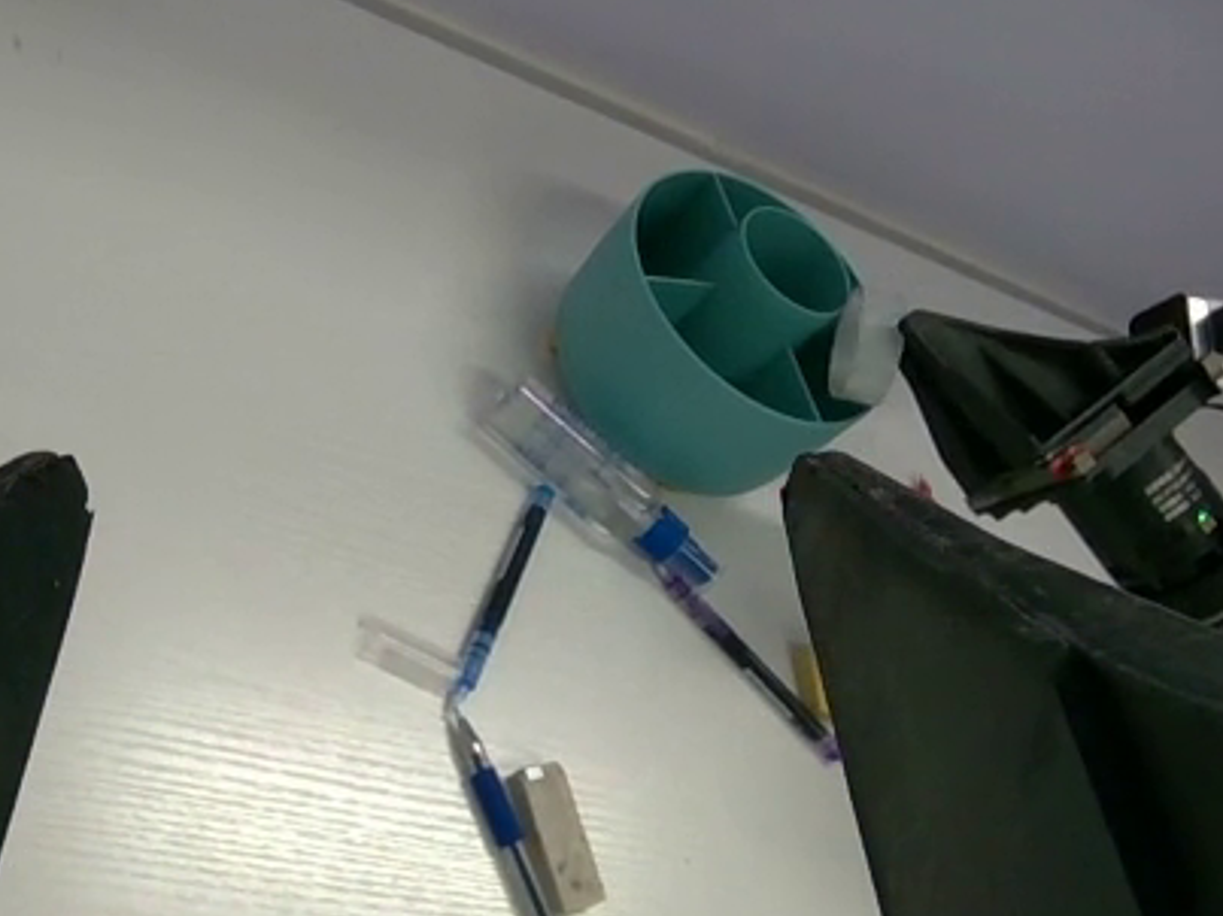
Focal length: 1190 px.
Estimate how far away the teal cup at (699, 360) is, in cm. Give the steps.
Physical size ≈ 14.2 cm
Edge pixels: (617, 450), (818, 231)
Size in pixels = √((818 − 617)² + (450 − 231)²) = 297 px
Distance = focal length × physical size ÷ size in pixels = 1190 × 14.2 ÷ 297 = 56.9 cm
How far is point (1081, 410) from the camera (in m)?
0.496
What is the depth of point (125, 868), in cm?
38.2
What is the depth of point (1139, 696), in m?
0.073
